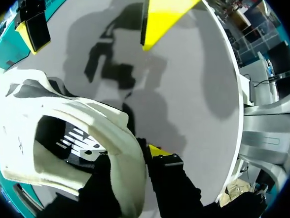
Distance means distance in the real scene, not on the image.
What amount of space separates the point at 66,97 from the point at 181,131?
0.20 meters

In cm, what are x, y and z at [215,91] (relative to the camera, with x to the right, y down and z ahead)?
(14.8, -3.7, 18.1)

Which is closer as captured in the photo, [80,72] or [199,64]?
[80,72]

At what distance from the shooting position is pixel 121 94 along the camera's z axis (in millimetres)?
156

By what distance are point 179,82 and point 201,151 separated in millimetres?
136

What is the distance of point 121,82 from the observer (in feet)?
0.51

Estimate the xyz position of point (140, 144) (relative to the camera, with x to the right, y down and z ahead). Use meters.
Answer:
(-0.007, 0.055, 0.155)

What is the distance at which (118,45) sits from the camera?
159mm

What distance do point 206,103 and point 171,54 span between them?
4.55 inches

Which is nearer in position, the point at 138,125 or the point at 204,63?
the point at 138,125

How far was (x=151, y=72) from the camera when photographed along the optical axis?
0.16 metres

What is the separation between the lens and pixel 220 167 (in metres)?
0.18

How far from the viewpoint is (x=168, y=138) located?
16.2cm

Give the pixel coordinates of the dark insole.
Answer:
[70, 145]

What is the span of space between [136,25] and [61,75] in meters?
0.18

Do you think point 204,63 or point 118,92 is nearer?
point 118,92

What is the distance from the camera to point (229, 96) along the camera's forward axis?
0.19 metres

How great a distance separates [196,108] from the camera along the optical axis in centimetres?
17.2
